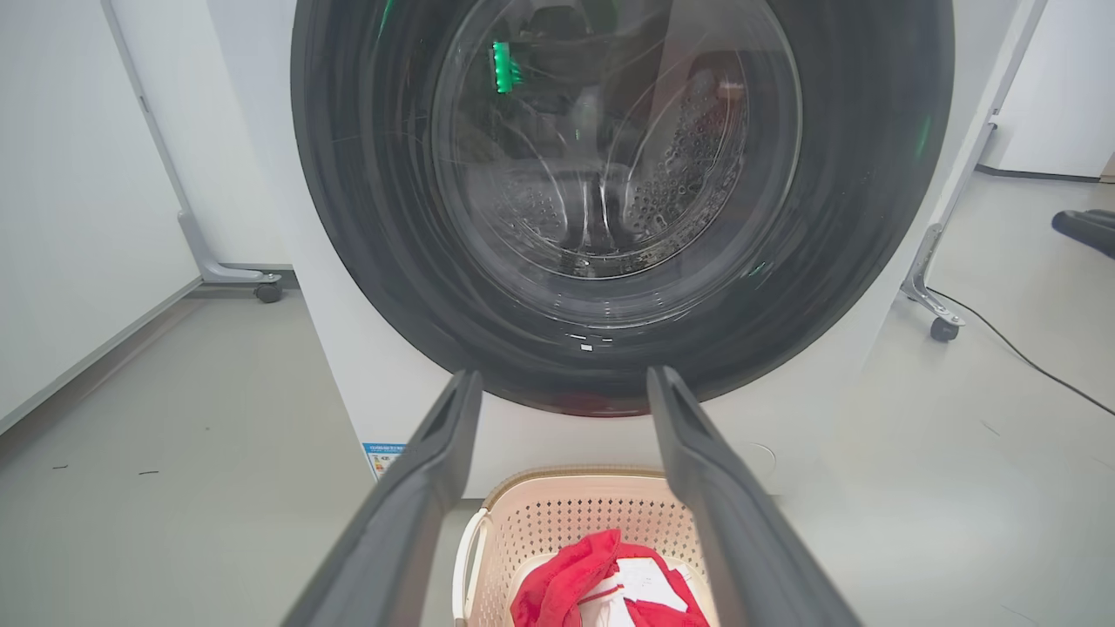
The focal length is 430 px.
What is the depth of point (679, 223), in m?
0.41
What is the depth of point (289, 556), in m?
0.54
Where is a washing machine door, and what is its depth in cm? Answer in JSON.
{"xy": [366, 218], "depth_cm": 33.8}
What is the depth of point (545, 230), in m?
0.42
